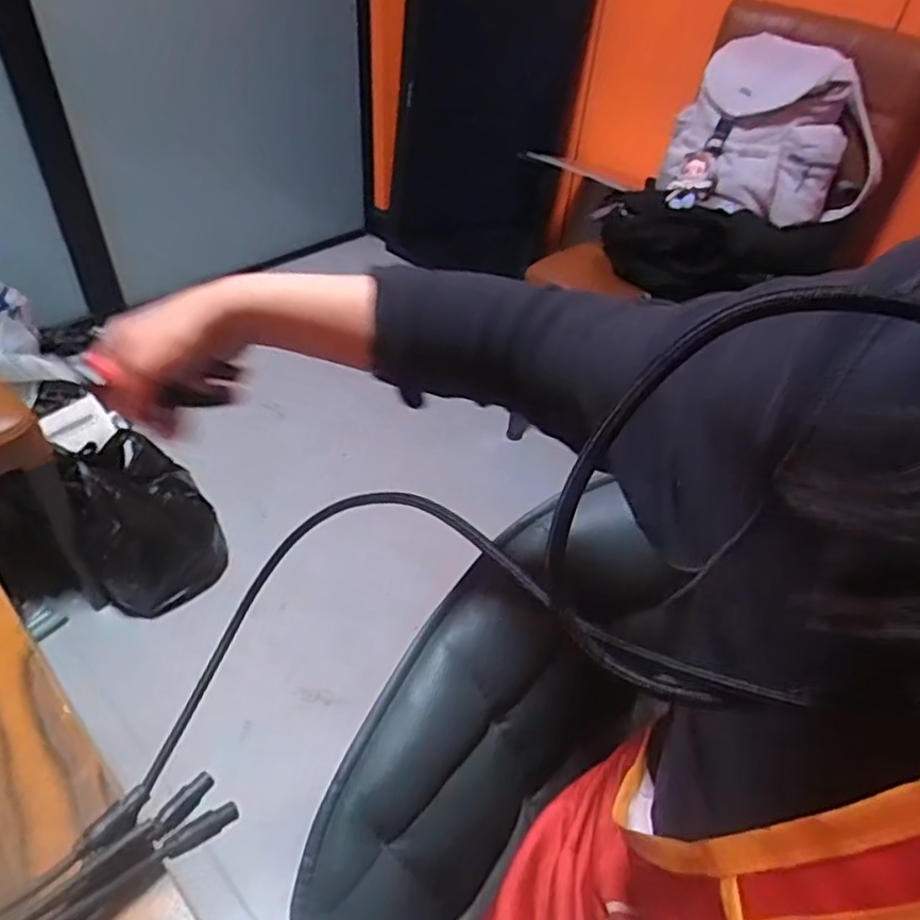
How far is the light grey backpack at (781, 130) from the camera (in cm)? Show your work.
Edges: (659, 168), (881, 168)
Real size ≈ 32.3 cm
Apparent size = 881 − 659 = 222 px
Focal length ≈ 700 px
Depth = focal length × real size / apparent size = 700 × 32.3 / 222 = 101.8 cm
